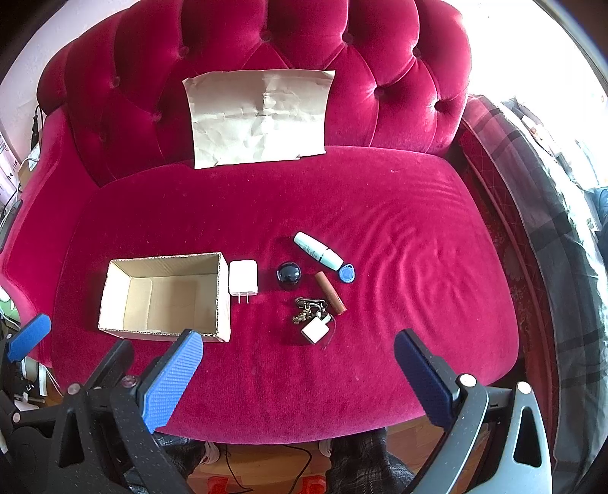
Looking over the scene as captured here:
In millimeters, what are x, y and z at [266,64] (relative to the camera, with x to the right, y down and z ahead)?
(-73, -416, 358)

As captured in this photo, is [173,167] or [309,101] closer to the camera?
[309,101]

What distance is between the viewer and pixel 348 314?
36.0 cm

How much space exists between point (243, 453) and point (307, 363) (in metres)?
0.519

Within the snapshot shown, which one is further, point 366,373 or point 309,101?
point 309,101

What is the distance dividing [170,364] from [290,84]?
1.679 ft

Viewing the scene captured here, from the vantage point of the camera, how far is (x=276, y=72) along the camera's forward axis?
13.57 inches

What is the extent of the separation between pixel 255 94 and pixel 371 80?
0.875 feet

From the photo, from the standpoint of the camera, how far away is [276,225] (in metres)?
0.419

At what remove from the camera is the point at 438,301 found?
0.379 m

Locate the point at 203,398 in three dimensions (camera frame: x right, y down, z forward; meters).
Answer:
(-0.150, 0.208, 0.291)

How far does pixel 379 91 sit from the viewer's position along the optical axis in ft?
1.456

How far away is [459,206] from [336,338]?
443mm

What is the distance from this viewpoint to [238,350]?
327 mm

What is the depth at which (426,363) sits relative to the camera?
0.260ft

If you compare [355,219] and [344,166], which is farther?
[344,166]

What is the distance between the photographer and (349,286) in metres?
0.379

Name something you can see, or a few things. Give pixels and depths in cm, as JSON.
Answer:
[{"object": "open cardboard box", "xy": [165, 296], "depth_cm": 34.7}, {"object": "blue key fob", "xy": [347, 273], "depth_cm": 38.3}, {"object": "white tube", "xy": [317, 251], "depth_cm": 37.9}, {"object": "creased brown paper sheet", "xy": [258, 118], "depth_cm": 45.3}, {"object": "red velvet sofa", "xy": [380, 213], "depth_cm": 44.0}, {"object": "brown cylinder", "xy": [330, 293], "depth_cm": 35.9}]
